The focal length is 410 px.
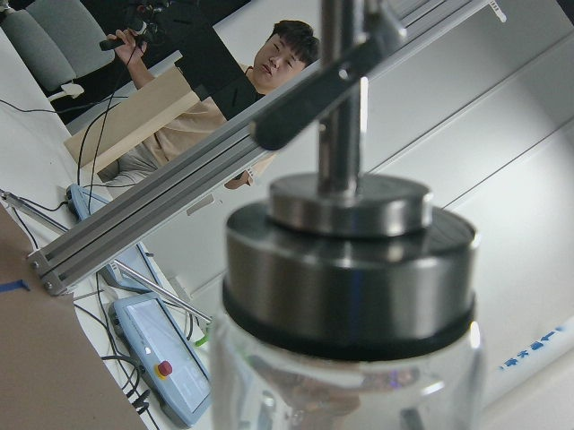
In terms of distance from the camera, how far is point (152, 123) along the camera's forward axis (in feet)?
3.99

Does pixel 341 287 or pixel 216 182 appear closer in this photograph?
pixel 341 287

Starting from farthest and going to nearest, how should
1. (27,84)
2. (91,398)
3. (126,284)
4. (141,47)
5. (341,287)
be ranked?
(141,47), (27,84), (126,284), (91,398), (341,287)

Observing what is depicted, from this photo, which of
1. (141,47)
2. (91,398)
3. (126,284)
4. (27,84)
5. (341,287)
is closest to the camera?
(341,287)

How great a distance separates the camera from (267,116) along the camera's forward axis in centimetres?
20.5

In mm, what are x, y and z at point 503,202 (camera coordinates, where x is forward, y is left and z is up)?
(2465, -1281, 69)

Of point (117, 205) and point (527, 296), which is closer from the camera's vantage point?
point (117, 205)

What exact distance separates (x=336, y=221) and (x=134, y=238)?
1.343 feet

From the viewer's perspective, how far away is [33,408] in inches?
16.43

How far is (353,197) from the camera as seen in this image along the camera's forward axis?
20.7 centimetres

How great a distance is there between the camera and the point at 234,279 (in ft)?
0.71

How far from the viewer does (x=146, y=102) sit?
119.9 cm

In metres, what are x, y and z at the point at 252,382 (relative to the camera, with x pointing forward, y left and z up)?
(0.221, 0.019, -0.091)

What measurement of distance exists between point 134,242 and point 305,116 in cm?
41.8

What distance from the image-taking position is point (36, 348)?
471 millimetres

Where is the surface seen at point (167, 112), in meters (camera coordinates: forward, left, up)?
(1.210, 0.352, 0.296)

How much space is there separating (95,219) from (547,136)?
267.8 cm

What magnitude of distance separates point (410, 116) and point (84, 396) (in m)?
2.33

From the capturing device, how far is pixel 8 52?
4.080 feet

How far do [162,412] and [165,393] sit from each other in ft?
0.12

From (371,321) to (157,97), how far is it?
1.16 m

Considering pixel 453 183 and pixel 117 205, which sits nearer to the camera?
pixel 117 205

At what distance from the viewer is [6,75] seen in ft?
3.69
